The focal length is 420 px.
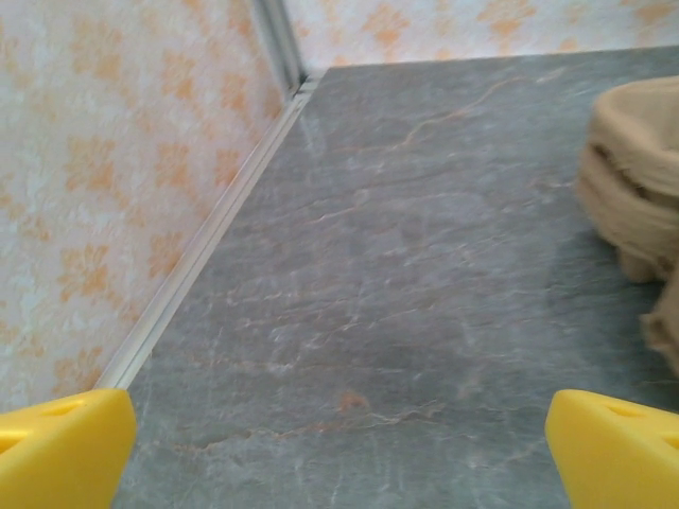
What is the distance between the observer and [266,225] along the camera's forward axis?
0.40m

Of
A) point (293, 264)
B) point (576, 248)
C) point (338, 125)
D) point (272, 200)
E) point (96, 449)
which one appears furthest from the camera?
point (338, 125)

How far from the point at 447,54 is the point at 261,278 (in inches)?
15.10

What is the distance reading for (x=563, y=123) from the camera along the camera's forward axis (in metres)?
0.39

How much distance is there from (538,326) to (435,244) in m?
0.10

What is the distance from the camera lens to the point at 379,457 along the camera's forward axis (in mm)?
244

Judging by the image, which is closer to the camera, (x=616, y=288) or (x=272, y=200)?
(x=616, y=288)

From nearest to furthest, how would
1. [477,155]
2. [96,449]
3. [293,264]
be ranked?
1. [96,449]
2. [293,264]
3. [477,155]

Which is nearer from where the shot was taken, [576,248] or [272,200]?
[576,248]

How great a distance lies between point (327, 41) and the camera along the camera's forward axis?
56.8 cm

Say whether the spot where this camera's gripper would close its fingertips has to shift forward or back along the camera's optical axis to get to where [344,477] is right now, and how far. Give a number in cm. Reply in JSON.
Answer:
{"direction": "forward", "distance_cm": 14.7}

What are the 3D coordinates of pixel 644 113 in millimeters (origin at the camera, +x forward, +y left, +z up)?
(250, -188, 86)

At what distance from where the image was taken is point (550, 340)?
26.3cm

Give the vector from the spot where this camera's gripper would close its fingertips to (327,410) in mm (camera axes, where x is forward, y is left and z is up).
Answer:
(175, 6, -66)

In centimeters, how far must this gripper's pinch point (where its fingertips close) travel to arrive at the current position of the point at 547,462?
18.8

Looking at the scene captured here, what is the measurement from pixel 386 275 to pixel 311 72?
403mm

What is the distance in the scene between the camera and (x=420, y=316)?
0.29 meters

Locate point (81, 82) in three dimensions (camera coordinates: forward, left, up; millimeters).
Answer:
(342, 209, 143)

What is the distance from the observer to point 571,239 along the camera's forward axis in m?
0.31

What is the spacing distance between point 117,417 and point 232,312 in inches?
10.00

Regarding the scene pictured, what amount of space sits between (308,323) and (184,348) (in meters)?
0.10

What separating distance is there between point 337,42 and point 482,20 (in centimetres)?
18.7

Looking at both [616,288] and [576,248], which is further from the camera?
[576,248]

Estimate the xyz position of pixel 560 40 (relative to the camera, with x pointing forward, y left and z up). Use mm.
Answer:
(473, -259, 246)

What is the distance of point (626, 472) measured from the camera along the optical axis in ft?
0.23

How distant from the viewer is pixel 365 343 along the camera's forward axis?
293mm

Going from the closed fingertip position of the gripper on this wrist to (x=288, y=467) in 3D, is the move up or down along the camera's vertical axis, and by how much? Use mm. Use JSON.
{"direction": "down", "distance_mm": 94}
